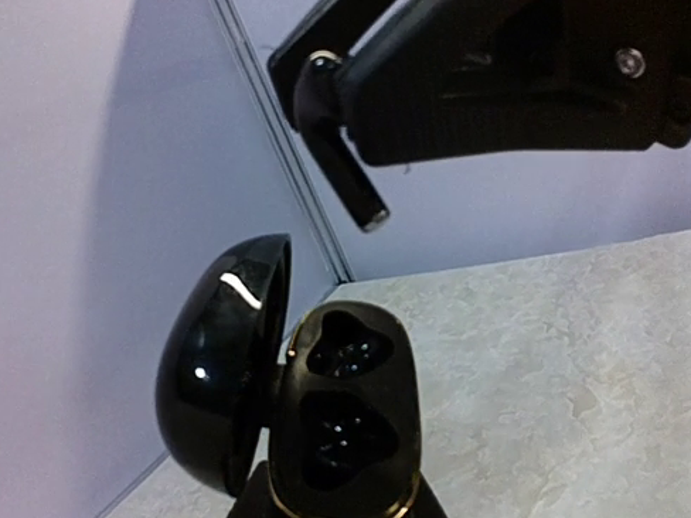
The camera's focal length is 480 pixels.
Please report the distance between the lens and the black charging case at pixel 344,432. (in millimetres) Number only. 71
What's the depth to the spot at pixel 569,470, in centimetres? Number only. 35.2
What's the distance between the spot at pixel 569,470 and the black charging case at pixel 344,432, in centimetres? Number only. 37.2
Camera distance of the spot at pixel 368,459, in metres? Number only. 0.067
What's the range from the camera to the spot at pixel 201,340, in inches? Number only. 2.8
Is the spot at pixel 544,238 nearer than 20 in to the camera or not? No.
